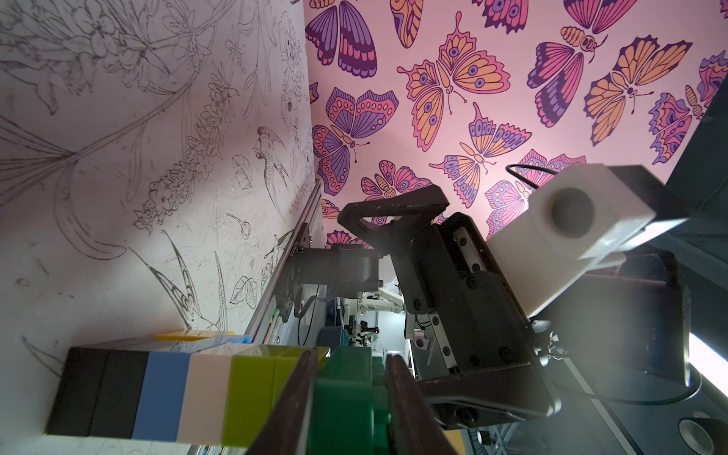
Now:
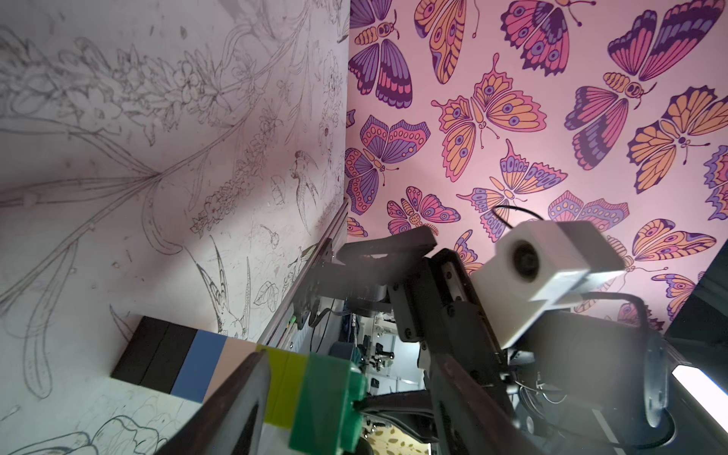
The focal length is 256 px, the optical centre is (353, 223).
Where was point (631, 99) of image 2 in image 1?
[585, 53]
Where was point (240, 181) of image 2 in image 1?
[193, 163]
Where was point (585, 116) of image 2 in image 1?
[545, 73]
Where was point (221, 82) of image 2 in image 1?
[149, 33]
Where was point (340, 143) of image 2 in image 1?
[306, 119]
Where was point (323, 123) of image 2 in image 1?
[285, 95]
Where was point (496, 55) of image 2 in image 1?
[458, 14]
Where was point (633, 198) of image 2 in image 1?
[589, 150]
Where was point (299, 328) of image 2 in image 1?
[284, 320]
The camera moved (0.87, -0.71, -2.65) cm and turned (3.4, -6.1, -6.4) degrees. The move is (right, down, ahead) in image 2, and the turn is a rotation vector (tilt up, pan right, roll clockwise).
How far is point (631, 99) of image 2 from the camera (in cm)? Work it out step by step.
Same point in image 1: (585, 53)
Lens distortion: small, but non-square pixels can throw off triangulation
Depth ~ 52.9 cm
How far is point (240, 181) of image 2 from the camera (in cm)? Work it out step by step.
Same point in image 1: (193, 163)
Lens distortion: small
Without the rotation = (193, 163) rotated by (-3.4, 6.1, 6.4) degrees = (237, 167)
Parallax in y = 167 - 181 = -14 px
Pixels from centre = 167 - 223 = -56 px
Depth = (focal length * move down - pixels from centre * move ahead) / parallax = (256 * (-0.71) - (-56) * (-2.65)) / (-14) = (-181.76 - 148.4) / (-14) = -330.16 / (-14) = 23.6 cm
